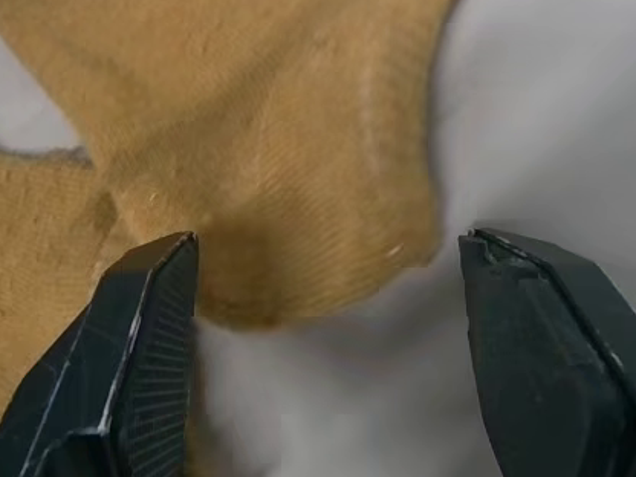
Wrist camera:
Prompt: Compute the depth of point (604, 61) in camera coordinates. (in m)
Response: I'd estimate 0.109 m.

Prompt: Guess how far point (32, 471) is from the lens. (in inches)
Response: About 2.2 in from the camera.

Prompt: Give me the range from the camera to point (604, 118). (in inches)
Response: About 4.2 in from the camera.

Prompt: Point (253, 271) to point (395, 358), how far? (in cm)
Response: Roughly 2.8 cm in a straight line.

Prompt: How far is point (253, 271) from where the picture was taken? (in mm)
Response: 107 mm, roughly.

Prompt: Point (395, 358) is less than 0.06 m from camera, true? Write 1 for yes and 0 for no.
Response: 0

